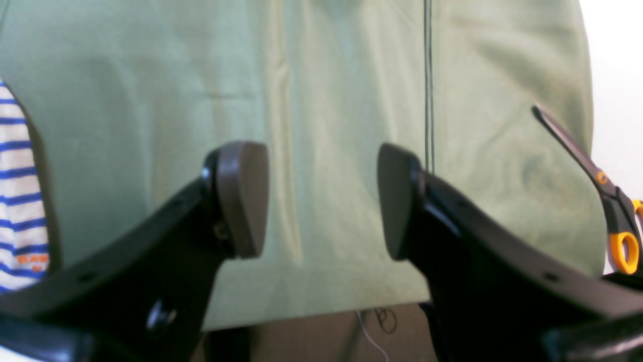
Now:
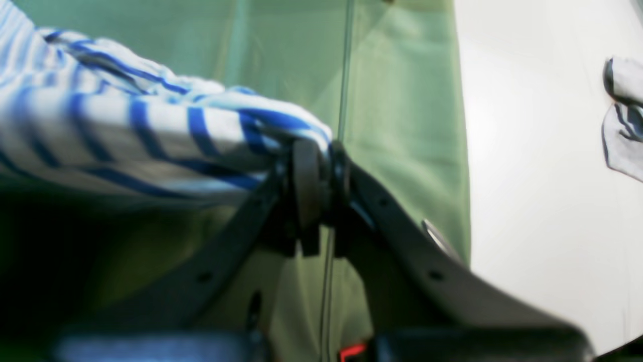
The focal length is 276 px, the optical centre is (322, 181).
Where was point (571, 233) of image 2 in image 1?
out of view
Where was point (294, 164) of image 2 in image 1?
on the gripper
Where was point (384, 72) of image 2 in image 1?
out of view
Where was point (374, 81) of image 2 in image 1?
out of view
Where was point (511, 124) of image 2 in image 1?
out of view
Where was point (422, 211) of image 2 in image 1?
[534, 93]
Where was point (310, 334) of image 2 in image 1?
hidden
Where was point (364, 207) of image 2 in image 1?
on the gripper
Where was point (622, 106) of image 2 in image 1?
out of view
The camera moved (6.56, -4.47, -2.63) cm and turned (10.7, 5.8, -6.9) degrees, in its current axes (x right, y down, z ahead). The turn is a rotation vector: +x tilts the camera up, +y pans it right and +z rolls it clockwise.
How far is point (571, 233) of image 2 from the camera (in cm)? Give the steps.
In image 1: out of view, so can't triangulate
Depth ~ 38.1 cm
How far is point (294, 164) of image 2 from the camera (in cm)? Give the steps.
In image 1: it moves with the camera, so can't triangulate
Depth ~ 9.9 cm
